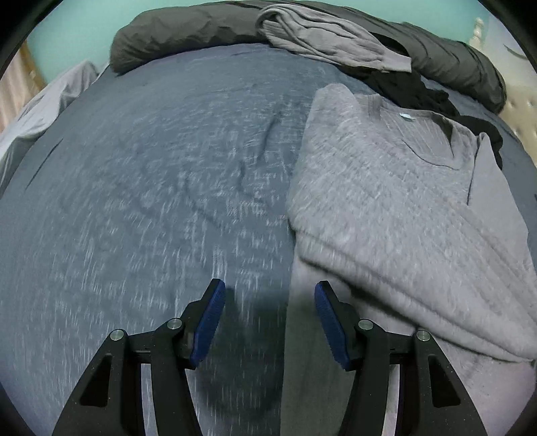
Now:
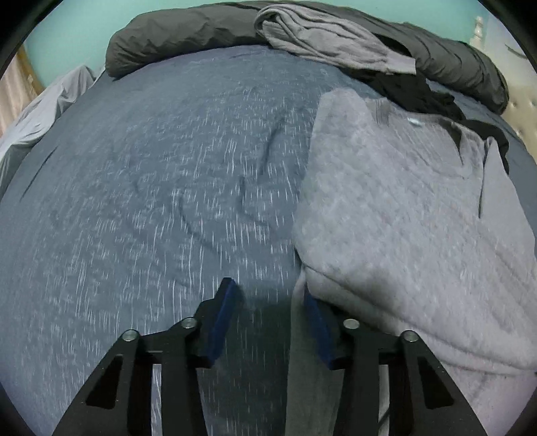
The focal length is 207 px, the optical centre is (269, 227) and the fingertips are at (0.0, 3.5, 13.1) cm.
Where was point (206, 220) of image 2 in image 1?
[209, 198]
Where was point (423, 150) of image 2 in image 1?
[413, 142]
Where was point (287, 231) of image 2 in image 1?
[282, 207]
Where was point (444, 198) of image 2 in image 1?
[428, 183]
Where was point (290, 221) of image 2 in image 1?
[284, 199]
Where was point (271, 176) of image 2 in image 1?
[268, 161]
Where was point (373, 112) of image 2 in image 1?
[365, 106]
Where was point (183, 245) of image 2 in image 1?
[188, 219]
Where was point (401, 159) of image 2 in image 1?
[389, 148]
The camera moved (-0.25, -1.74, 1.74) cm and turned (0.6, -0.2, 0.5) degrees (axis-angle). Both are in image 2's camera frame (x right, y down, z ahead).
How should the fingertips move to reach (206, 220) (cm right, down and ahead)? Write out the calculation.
In image 1: (209, 198)
Lens distortion: too large to triangulate
Depth ≈ 15.3 cm
Right of the camera = (x − centre x) × depth / focal length = (206 − 269) × 15.3 / 207 = -4.7 cm
Down from the camera = (y − centre y) × depth / focal length = (220 − 227) × 15.3 / 207 = -0.5 cm
From the fingertips = (right, down, depth) − fingertips = (-4.7, -0.5, 15.3) − (0.0, 3.5, 13.1) = (-4.7, -4.0, 2.2) cm
Would the fingertips close on that exact spot? no
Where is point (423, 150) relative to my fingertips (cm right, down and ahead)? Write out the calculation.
In image 1: (413, 142)
Lens distortion: too large to triangulate
Depth ≈ 19.9 cm
Right of the camera ≈ 20.1 cm
Down from the camera ≈ -10.1 cm
From the fingertips = (right, down, depth) − fingertips = (20.1, -10.1, 19.9) − (0.0, 3.5, 13.1) = (20.1, -13.6, 6.8) cm
Would the fingertips close on that exact spot? no
